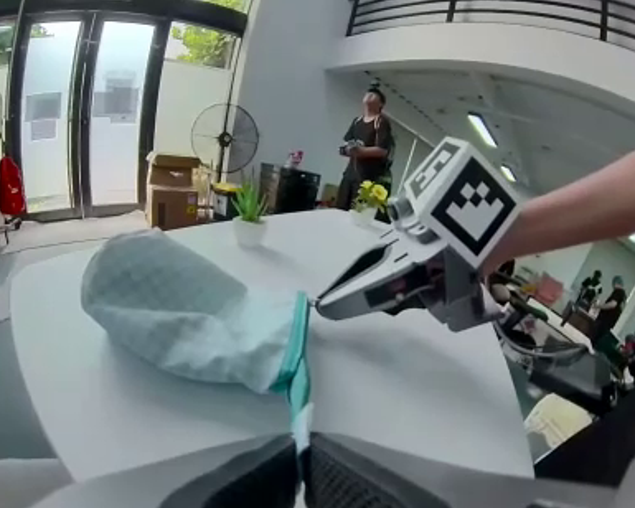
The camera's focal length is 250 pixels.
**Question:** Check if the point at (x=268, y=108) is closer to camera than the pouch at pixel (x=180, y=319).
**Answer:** Nope

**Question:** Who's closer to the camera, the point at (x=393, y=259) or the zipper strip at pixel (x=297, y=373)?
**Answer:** The zipper strip at pixel (x=297, y=373)

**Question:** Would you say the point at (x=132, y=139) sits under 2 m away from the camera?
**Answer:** Nope

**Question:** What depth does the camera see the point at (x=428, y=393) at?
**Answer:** 202 mm

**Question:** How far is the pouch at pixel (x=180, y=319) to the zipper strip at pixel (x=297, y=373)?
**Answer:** 94 mm

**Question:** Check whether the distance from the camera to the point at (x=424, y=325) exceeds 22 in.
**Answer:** Nope

